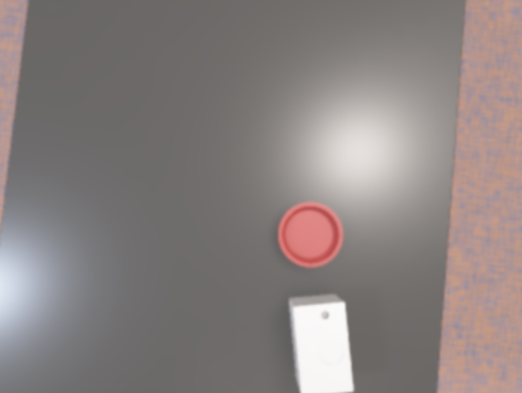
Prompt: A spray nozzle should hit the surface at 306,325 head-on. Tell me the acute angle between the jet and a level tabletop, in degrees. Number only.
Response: 90

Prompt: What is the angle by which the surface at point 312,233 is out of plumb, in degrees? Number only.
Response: 90

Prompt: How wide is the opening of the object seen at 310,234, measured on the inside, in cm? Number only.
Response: 7

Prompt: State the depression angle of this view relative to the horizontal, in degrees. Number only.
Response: 87

